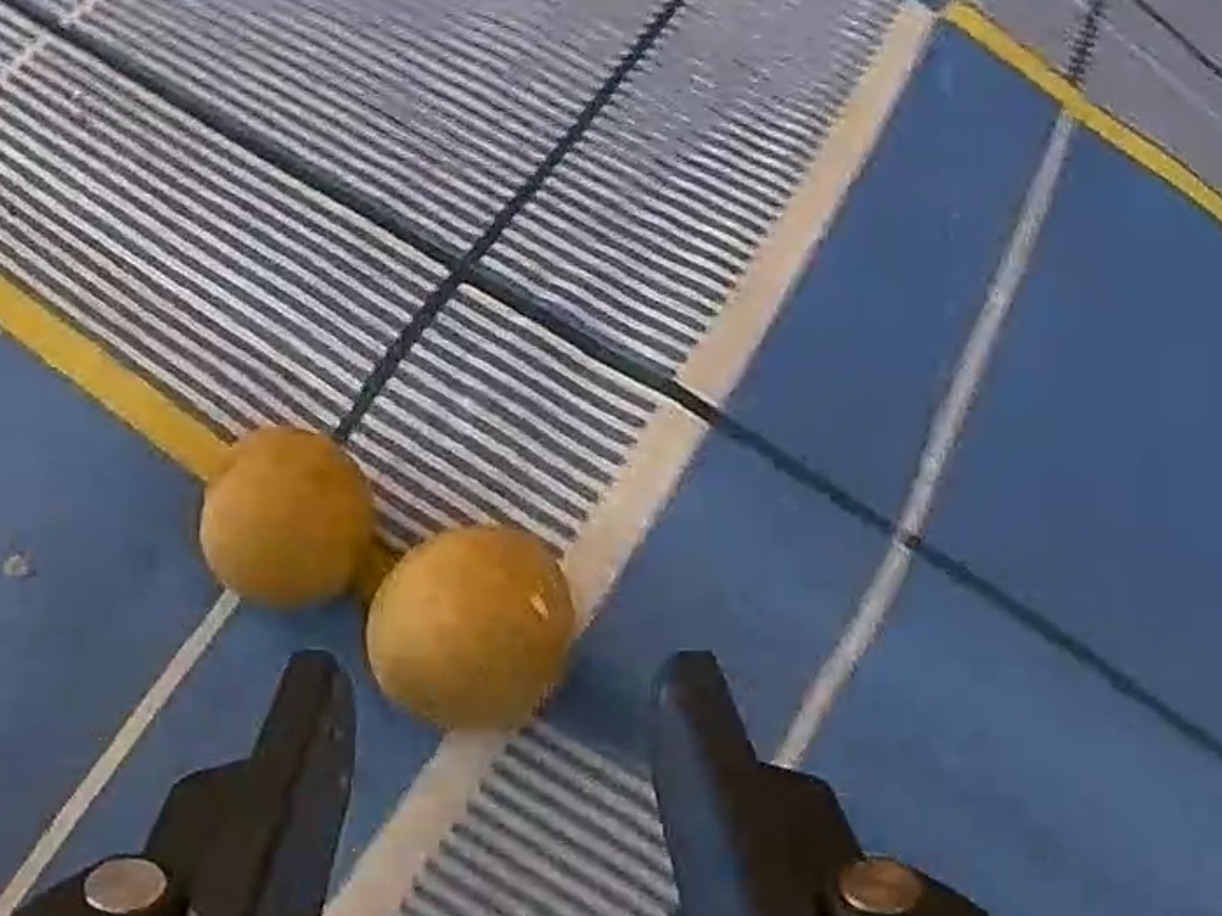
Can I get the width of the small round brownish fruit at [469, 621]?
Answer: 26 mm
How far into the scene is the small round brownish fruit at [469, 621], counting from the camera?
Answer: 129 mm
